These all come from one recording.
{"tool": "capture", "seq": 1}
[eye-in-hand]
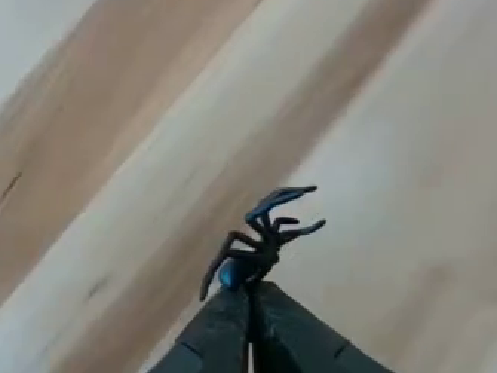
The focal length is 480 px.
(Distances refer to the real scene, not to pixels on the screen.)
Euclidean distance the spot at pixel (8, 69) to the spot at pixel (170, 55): 0.055 meters
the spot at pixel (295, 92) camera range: 0.164 meters
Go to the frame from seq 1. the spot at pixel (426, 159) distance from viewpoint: 0.163 meters
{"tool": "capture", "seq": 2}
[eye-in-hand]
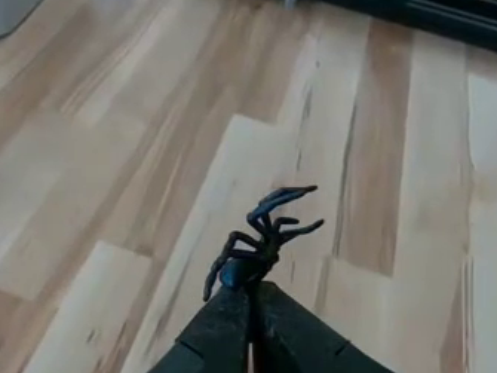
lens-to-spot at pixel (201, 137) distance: 0.353 meters
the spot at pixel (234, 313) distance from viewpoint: 0.085 meters
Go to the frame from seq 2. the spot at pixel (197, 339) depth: 0.073 meters
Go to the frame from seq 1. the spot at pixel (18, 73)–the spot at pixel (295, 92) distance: 0.093 meters
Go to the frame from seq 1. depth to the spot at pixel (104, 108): 0.157 meters
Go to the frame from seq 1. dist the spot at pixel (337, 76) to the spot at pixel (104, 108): 0.078 meters
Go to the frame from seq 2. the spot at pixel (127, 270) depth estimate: 0.270 meters
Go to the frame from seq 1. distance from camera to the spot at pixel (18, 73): 0.157 meters
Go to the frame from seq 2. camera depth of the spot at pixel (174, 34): 0.431 meters
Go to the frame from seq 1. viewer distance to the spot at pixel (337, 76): 0.167 meters
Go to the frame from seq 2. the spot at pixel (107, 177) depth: 0.312 meters
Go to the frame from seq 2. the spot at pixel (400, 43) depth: 0.491 meters
